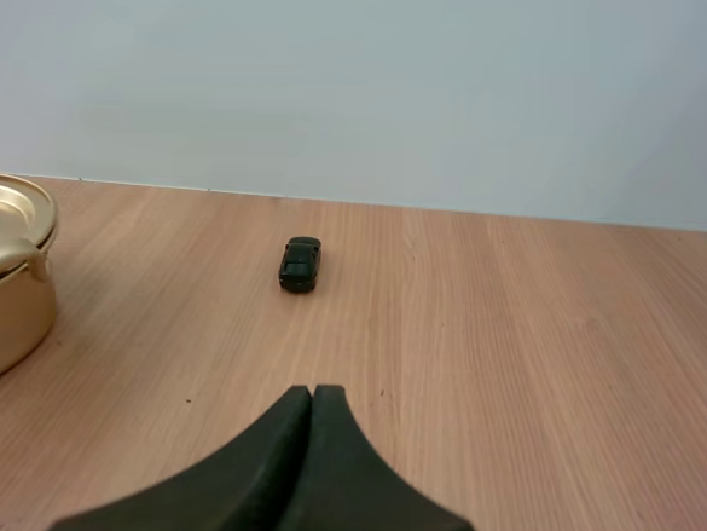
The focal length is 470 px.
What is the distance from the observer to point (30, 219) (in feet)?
0.972

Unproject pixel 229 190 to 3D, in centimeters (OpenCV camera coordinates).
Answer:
(-13.0, -7.8, 49.8)

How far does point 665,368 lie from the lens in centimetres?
30.9

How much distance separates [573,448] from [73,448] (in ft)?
0.880

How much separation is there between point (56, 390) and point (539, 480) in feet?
0.901

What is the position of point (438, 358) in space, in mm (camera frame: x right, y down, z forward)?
(56, 62, 307)

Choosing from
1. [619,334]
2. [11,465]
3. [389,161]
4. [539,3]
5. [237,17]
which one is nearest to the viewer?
[11,465]

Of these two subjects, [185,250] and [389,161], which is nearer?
[185,250]

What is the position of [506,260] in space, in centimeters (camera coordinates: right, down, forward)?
(13.7, -0.4, 41.3)

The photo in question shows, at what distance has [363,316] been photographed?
0.340 meters

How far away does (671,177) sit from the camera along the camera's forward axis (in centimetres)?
45.1

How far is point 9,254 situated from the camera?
0.782ft

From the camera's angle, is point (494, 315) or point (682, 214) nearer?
point (494, 315)

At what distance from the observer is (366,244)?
424 millimetres

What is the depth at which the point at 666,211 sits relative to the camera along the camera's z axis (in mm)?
470

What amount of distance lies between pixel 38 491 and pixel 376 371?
0.184 meters

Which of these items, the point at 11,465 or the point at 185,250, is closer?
the point at 11,465

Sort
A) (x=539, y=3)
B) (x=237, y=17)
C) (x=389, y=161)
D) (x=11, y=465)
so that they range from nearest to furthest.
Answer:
(x=11, y=465)
(x=539, y=3)
(x=237, y=17)
(x=389, y=161)

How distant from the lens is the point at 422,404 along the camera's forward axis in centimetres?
27.5

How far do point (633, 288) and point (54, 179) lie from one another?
22.60 inches

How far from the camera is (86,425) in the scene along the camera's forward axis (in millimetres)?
254

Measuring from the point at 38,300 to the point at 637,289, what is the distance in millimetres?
442
